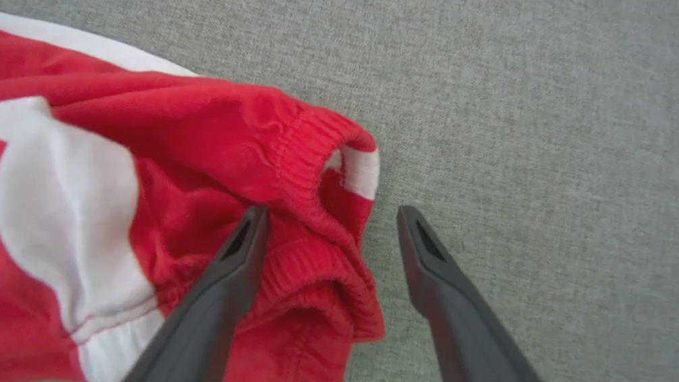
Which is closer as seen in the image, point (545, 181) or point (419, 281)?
point (419, 281)

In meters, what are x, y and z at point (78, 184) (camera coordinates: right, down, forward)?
(-0.062, -0.001, 0.078)

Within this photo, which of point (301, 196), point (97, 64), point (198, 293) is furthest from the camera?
point (97, 64)

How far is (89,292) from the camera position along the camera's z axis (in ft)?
0.246

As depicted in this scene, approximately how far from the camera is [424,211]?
0.440ft

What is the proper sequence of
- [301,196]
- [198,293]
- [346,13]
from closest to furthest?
[198,293], [301,196], [346,13]

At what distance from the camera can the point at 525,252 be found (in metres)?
0.139

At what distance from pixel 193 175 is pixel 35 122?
4.3 centimetres

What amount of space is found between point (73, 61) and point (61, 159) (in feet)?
0.202

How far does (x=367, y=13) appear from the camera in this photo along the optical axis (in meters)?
0.138

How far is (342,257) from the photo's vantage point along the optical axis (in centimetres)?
10.8

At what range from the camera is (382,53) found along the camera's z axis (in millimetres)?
137

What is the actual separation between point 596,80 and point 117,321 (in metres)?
0.204

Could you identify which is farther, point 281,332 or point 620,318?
point 620,318

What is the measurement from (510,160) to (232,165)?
0.111 metres

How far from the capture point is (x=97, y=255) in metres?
0.077

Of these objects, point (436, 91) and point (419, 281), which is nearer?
point (419, 281)

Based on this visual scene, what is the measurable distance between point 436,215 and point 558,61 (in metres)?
0.093

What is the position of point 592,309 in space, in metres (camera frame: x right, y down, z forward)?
(0.106, 0.050, 0.142)

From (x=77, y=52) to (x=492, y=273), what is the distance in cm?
18.1

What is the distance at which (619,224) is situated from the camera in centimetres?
14.6

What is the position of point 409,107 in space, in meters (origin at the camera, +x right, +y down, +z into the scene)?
(0.028, -0.034, 0.136)

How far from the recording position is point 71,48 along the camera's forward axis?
0.118 m
